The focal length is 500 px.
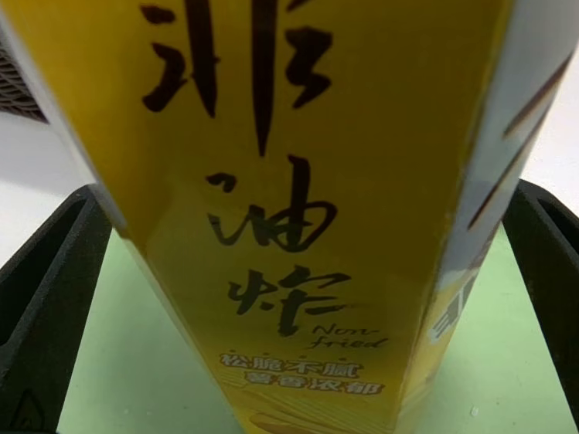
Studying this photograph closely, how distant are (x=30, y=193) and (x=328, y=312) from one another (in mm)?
241

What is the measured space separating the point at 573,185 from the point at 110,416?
0.223 metres

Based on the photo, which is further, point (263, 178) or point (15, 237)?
point (15, 237)

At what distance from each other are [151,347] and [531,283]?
148 mm

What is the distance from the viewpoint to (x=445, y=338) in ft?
0.304

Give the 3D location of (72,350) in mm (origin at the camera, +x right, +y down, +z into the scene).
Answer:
(-40, 25, 90)

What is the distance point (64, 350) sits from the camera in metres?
0.087

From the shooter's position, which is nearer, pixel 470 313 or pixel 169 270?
pixel 169 270

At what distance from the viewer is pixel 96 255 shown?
10.5 centimetres

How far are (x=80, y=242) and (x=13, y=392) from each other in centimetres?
3.4

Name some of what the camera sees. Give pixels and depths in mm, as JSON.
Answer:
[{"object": "box", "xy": [296, 165], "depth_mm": 48}]

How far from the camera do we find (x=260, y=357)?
3.67 inches

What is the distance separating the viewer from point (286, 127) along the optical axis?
0.146 ft

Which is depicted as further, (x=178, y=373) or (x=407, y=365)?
(x=178, y=373)

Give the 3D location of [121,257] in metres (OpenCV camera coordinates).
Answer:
(-0.078, 0.019, 0.230)

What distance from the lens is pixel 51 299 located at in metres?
0.082

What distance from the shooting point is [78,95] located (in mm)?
45

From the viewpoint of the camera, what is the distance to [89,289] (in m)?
0.100
